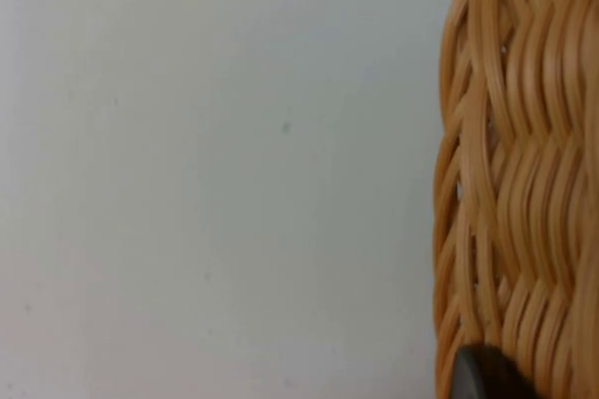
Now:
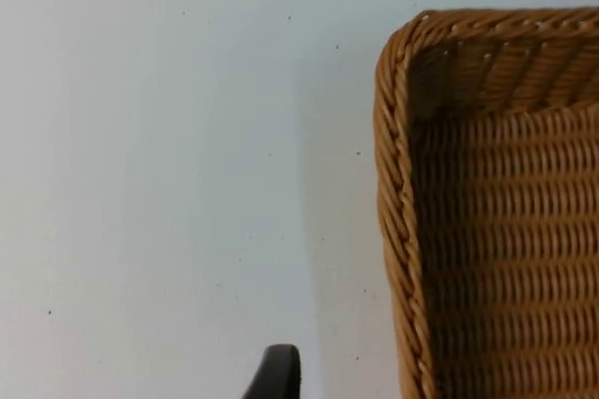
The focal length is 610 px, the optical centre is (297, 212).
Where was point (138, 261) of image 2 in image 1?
out of view
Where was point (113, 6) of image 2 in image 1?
out of view
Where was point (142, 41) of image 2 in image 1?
out of view
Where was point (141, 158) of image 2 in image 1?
out of view
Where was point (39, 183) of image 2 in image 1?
out of view
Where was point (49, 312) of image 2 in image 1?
out of view
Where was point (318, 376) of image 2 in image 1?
out of view
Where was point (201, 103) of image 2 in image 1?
out of view
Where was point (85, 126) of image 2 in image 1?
out of view
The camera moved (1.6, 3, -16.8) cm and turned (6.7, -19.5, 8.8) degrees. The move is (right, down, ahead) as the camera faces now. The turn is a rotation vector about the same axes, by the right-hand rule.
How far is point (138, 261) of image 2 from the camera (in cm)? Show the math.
In image 1: out of view, so can't triangulate
Depth by eye: about 32.0 cm
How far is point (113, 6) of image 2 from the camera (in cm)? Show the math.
In image 1: out of view, so can't triangulate
Depth by eye: about 33.7 cm
